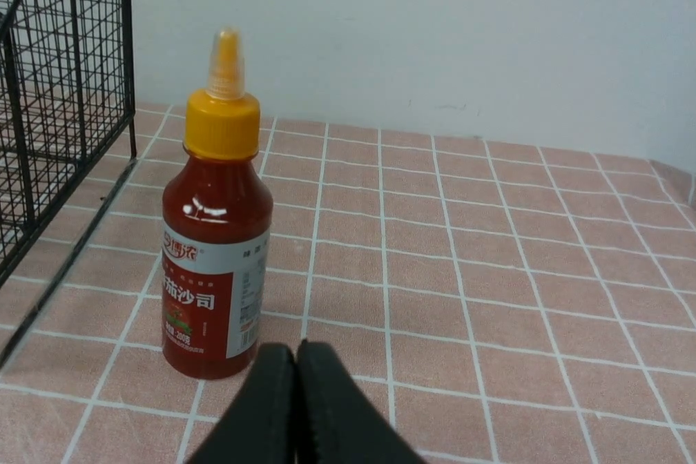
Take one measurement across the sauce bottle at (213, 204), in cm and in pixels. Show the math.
True size: about 5.0 cm
Edge pixels: (162, 204), (272, 205)
Size in pixels = sqrt((272 - 162)^2 + (205 - 204)^2) = 110 px
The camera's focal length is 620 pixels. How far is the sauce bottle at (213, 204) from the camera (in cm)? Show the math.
Depth = focal length * true size / size in pixels = 620 * 5.0 / 110 = 28.2 cm
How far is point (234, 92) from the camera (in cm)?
25.8
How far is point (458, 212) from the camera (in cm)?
48.9
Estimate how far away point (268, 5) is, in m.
0.548
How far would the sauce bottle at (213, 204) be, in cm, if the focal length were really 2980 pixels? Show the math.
Depth = focal length * true size / size in pixels = 2980 * 5.0 / 110 = 135.5 cm
